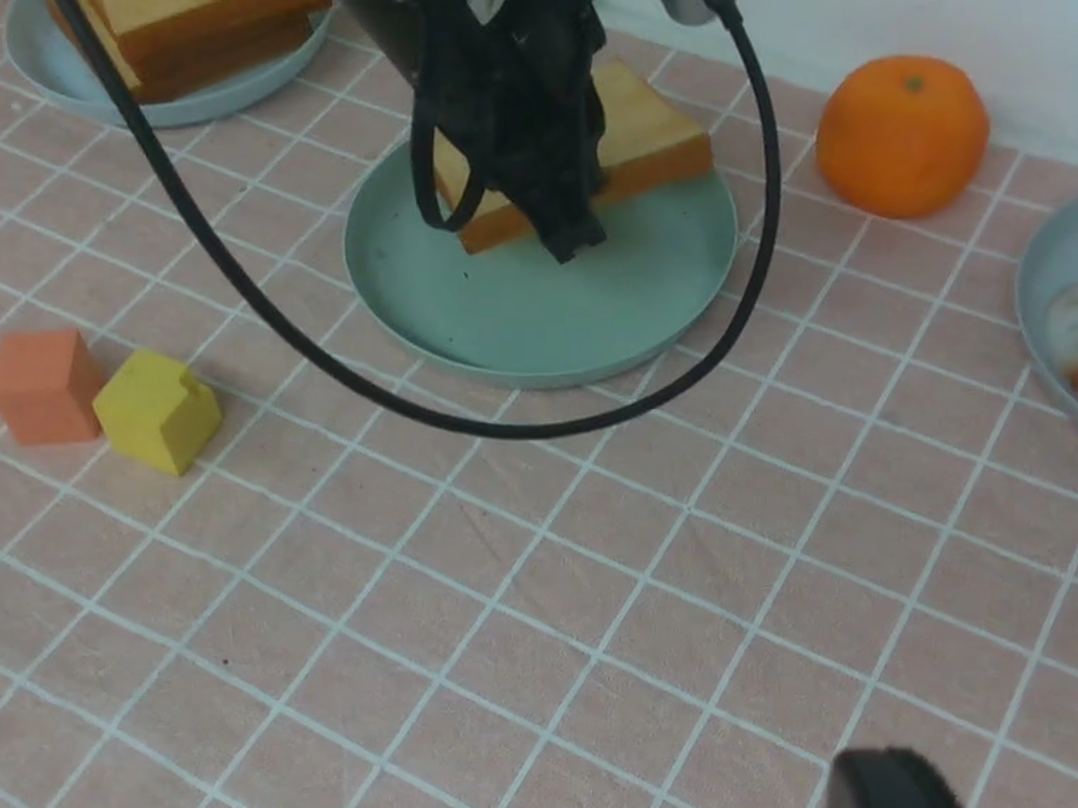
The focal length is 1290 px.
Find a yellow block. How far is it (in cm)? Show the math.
Pixel: (158, 406)
Edges: (112, 378), (204, 448)
Size in the image = √((204 − 112)² + (448 − 378)²) = 116 px
Physical size ≈ 4.8 cm
Distance from the camera = focal length × physical size / size in the image = 1290 × 4.8 / 116 = 53.4 cm
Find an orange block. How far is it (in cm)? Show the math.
Pixel: (44, 374)
Edges: (44, 332), (51, 443)
Size in the image = √((51 − 44)² + (443 − 332)²) = 111 px
Physical size ≈ 4.9 cm
Distance from the camera = focal length × physical size / size in the image = 1290 × 4.9 / 111 = 56.9 cm
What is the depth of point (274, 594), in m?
0.53
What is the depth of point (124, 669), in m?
0.51
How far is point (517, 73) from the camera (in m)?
0.46
